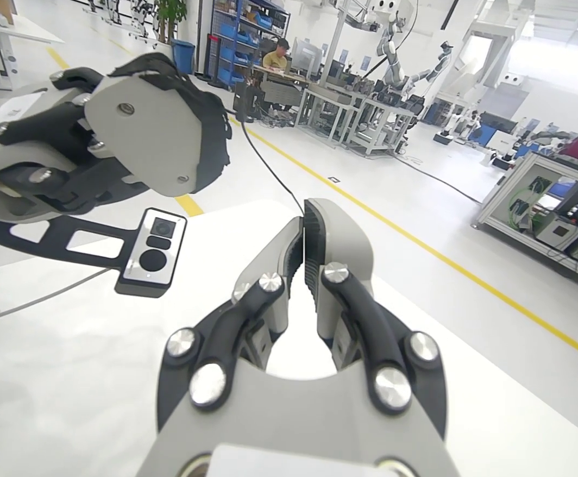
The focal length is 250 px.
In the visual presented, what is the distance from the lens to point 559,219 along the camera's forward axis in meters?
2.21

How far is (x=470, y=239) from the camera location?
2.39 metres

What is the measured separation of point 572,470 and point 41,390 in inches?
26.09

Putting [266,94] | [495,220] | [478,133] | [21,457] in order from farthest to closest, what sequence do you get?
[478,133]
[266,94]
[495,220]
[21,457]

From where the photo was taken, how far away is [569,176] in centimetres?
206.9

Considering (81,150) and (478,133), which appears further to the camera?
(478,133)

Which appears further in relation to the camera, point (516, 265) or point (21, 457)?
point (516, 265)

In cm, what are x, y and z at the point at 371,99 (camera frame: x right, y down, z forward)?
(124.5, -210.2, 337.1)

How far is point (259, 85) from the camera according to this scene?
3.56 meters

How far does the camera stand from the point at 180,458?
0.06 meters

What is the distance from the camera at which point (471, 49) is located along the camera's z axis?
15.319 feet

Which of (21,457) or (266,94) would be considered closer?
(21,457)

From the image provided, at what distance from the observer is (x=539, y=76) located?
4.38 metres

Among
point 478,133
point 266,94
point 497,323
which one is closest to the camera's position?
point 497,323

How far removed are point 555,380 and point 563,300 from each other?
41.36 inches

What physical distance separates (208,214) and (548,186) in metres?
3.23

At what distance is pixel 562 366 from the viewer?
1.41m

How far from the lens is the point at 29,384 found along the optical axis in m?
0.27

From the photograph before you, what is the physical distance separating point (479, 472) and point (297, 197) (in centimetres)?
193.5

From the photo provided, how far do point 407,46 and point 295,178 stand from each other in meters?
4.77

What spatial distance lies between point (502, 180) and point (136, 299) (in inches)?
141.62

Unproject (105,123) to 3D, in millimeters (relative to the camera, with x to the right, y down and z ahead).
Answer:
(-71, -45, 94)

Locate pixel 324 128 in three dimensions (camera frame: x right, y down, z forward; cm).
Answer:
(60.9, -190.4, 394.8)
